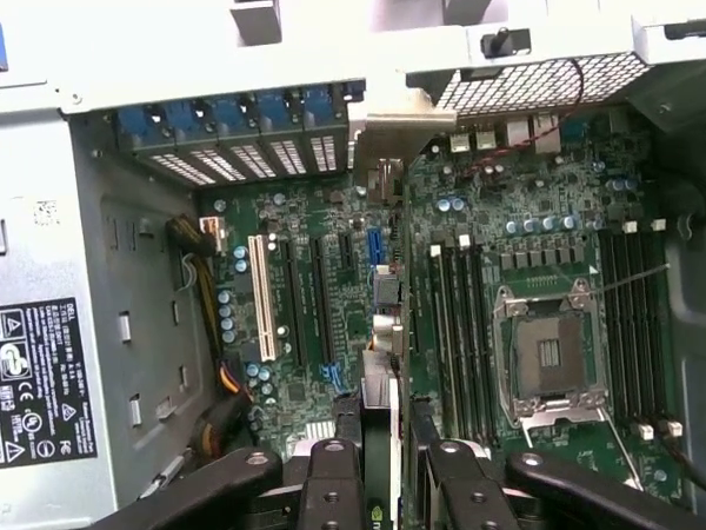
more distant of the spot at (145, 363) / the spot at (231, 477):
spot at (145, 363)
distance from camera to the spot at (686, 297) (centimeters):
31.8
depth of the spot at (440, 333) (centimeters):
32.4
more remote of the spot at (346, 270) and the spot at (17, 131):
spot at (346, 270)
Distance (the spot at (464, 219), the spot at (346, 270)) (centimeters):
9.0
